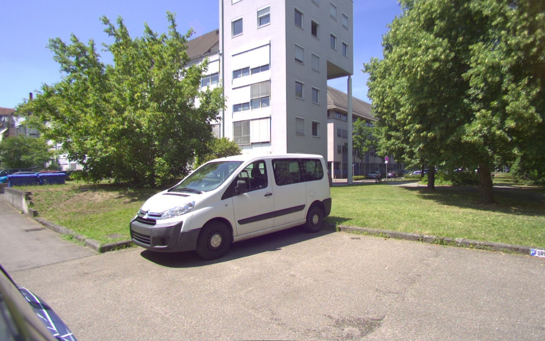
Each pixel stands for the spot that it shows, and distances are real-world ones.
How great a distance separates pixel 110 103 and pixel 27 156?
4750cm

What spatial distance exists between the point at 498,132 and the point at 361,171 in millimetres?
43523

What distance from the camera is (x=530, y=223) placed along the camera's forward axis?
7047 mm

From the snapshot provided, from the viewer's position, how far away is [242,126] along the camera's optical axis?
2599 cm

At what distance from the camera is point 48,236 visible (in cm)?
714

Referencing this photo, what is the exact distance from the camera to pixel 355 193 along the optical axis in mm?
17283

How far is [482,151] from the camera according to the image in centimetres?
1024

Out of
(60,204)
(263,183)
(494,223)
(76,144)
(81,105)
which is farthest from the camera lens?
(81,105)

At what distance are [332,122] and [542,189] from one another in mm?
32830

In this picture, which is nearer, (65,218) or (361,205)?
(65,218)

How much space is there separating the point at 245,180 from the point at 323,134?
23.2 meters

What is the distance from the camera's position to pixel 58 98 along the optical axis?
13.7 m

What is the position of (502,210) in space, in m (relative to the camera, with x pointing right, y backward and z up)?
(7.97, -9.65, -1.35)

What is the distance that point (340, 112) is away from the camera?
52378 millimetres

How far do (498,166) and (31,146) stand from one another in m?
60.8

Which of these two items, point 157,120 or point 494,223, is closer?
point 494,223

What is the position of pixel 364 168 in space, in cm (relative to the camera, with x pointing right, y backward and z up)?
(2036, -6017, 20)

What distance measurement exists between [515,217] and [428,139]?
3.77m

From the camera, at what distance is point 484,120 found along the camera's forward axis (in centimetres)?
844

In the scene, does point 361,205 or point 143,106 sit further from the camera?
point 143,106

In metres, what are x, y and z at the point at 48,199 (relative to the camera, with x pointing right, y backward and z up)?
(-8.36, -10.80, -1.11)

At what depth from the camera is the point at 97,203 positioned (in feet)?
34.2

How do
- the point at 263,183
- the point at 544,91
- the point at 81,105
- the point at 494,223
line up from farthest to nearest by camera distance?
the point at 81,105 > the point at 544,91 > the point at 494,223 > the point at 263,183
